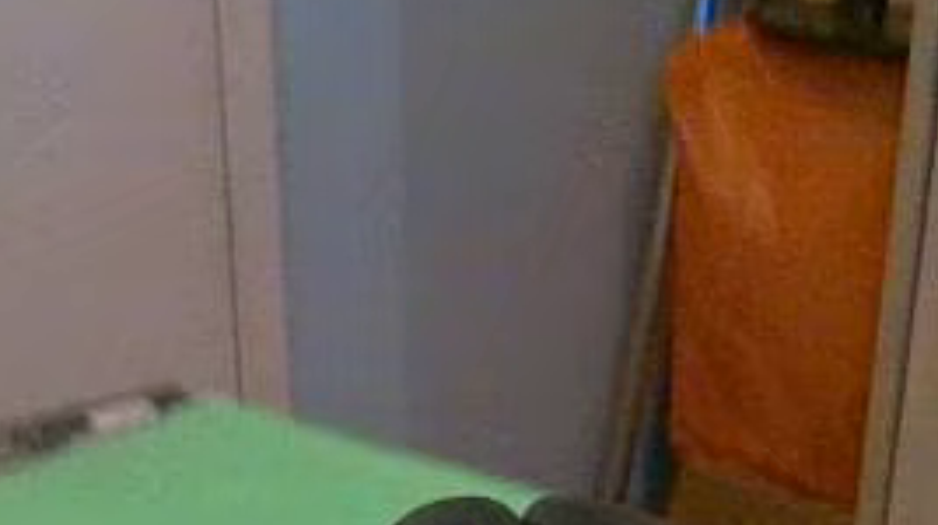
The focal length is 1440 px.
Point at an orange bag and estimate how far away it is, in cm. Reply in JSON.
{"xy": [782, 124], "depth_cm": 96.6}
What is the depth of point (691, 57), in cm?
100.8
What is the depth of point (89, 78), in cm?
82.9
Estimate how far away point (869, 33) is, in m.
0.906
